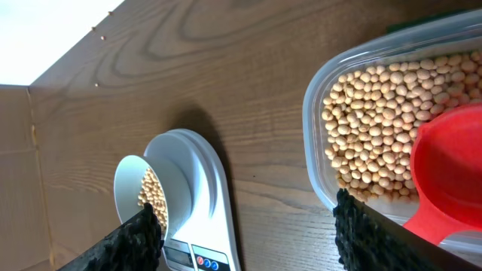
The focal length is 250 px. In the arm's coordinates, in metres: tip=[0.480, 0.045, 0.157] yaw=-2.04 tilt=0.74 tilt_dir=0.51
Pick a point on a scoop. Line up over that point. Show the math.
Scoop: at (446, 157)
Spot straight below the gripper: (320, 180)
Gap right in the image ≈ 0.067 m
Gap up in the image ≈ 0.020 m
Image right, in the arm's axes = (cos(yaw), sin(yaw)) = (cos(-2.04), sin(-2.04)) = (-0.452, -0.892)
Image up, in the arm's axes = (-sin(yaw), cos(yaw)) = (0.892, -0.452)
Move = gap right × image right + gap up × image up = 0.067 × (-0.452, -0.892) + 0.020 × (0.892, -0.452) = (-0.012, -0.069) m
New position = tip + move = (0.480, 0.045) + (-0.012, -0.069) = (0.468, -0.024) m
Distance to move = √((-0.012)² + (-0.069)²) = 0.070 m
Lined up before the move (within 0.02 m)? 0.070 ≥ 0.02, so no
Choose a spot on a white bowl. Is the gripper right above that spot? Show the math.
White bowl: at (132, 166)
Spot straight below the gripper: (320, 180)
Gap right in the image ≈ -0.251 m
Gap up in the image ≈ -0.020 m, ignoring height (the point only appears above the landing spot because of the viewpoint)
Image right, in the arm's axes = (cos(yaw), sin(yaw)) = (cos(-2.04), sin(-2.04)) = (-0.452, -0.892)
Image up, in the arm's axes = (-sin(yaw), cos(yaw)) = (0.892, -0.452)
Move = gap right × image right + gap up × image up = -0.251 × (-0.452, -0.892) + (-0.020) × (0.892, -0.452) = (0.096, 0.233) m
New position = tip + move = (0.480, 0.045) + (0.096, 0.233) = (0.576, 0.278) m
Distance to move = √(0.096² + 0.233²) = 0.252 m
Lined up (within 0.02 m)? 0.252 ≥ 0.02, so no
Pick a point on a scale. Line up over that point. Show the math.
Scale: at (199, 248)
Spot straight below the gripper: (320, 180)
Gap right in the image ≈ -0.182 m
Gap up in the image ≈ -0.132 m
Image right, in the arm's axes = (cos(yaw), sin(yaw)) = (cos(-2.04), sin(-2.04)) = (-0.452, -0.892)
Image up, in the arm's axes = (-sin(yaw), cos(yaw)) = (0.892, -0.452)
Move = gap right × image right + gap up × image up = -0.182 × (-0.452, -0.892) + (-0.132) × (0.892, -0.452) = (-0.035, 0.222) m
New position = tip + move = (0.480, 0.045) + (-0.035, 0.222) = (0.445, 0.267) m
Distance to move = √((-0.035)² + 0.222²) = 0.225 m
Lined up before the move (within 0.02 m)? 0.225 ≥ 0.02, so no
